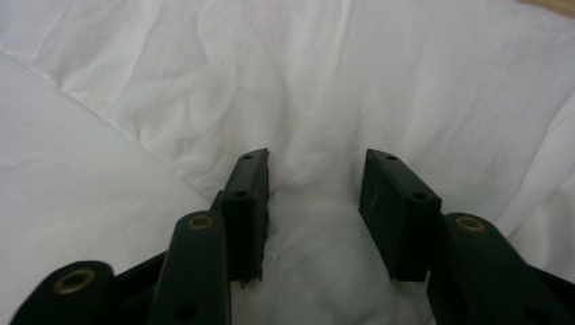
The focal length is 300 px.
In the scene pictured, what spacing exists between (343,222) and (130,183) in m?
0.093

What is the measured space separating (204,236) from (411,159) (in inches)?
3.69

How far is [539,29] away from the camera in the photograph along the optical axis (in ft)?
0.478

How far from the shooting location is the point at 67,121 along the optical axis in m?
0.156

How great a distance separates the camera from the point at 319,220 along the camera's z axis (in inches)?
4.53

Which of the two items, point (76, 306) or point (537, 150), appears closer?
point (76, 306)

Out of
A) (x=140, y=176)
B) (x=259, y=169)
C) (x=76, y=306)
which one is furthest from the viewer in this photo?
(x=140, y=176)

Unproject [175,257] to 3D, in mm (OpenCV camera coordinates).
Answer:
(-23, 19, 60)

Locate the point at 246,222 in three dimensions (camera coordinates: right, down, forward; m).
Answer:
(-0.011, 0.016, 0.077)

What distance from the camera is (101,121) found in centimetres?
15.3

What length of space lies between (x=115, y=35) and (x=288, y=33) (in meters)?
0.101

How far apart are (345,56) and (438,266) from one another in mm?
107

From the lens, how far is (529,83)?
130 millimetres

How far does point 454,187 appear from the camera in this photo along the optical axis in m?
0.118

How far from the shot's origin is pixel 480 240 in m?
0.064

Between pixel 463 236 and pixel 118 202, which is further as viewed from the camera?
pixel 118 202

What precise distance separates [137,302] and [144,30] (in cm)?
15.7

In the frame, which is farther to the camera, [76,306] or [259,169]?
[259,169]

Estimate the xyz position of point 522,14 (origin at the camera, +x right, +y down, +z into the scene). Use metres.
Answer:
(0.122, -0.077, 0.152)

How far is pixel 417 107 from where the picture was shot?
0.130 meters

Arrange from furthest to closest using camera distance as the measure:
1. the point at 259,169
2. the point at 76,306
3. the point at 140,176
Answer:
the point at 140,176 > the point at 259,169 > the point at 76,306

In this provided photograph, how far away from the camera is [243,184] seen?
0.272ft

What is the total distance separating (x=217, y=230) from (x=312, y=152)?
6.7cm
